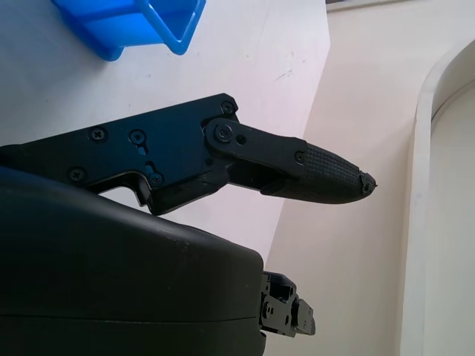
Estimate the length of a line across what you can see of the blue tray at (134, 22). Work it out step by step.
Actual size ≈ 8.4 cm
Edges: (71, 30), (194, 30)
Apparent size = 194 - 71 = 123 px
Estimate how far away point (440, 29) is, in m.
0.76
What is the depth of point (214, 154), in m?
0.09
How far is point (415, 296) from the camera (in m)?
0.45
